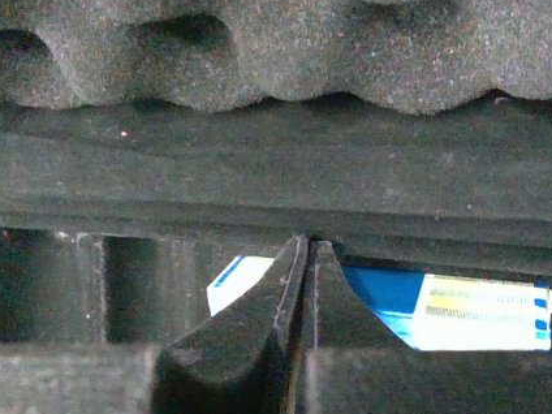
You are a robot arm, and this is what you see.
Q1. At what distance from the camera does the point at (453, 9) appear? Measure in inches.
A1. 4.2 in

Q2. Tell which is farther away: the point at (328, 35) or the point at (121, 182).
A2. the point at (121, 182)

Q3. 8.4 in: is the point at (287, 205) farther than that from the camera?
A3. no

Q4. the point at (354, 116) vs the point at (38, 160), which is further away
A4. the point at (38, 160)

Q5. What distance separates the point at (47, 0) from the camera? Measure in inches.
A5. 5.2 in

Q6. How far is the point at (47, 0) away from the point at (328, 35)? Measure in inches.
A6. 2.6 in

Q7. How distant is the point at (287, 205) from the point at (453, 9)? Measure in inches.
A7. 2.1 in

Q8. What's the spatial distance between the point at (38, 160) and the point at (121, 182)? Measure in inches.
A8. 1.1 in

